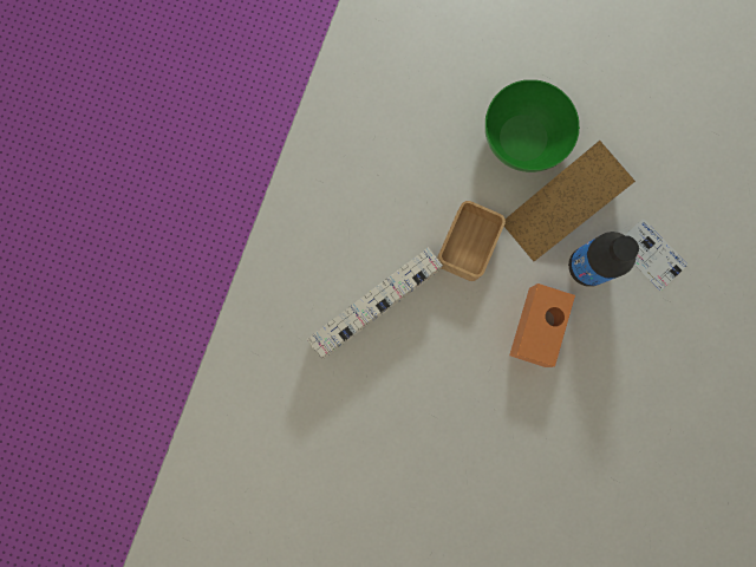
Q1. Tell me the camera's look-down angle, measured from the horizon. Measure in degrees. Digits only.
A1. 82

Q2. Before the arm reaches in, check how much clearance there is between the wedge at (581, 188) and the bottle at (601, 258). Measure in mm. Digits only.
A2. 23

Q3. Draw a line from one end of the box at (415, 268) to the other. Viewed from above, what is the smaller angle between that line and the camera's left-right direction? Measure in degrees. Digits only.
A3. 37

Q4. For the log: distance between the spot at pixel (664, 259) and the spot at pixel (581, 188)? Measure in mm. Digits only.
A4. 156

